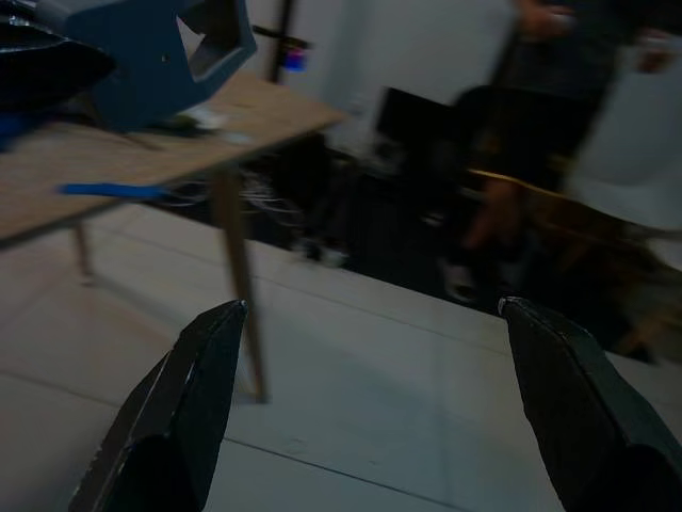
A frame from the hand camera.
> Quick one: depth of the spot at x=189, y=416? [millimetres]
Around 72 mm.
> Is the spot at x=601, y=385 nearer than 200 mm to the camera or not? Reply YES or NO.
YES.
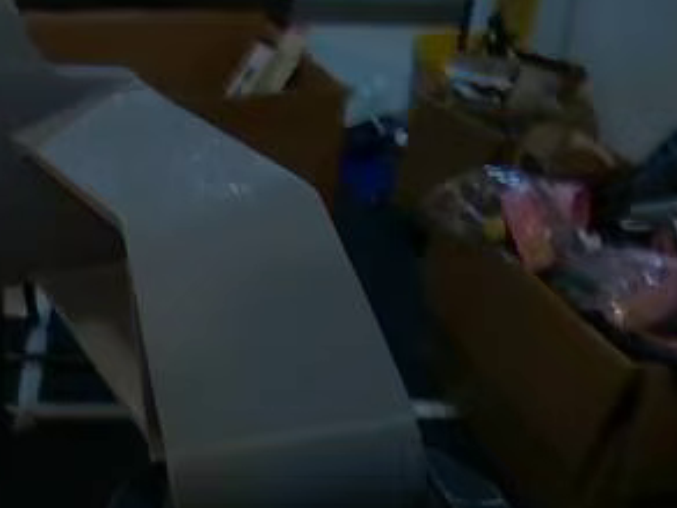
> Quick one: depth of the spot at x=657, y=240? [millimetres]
Around 1207 mm.
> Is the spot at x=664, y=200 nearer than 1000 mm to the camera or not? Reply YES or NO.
NO.
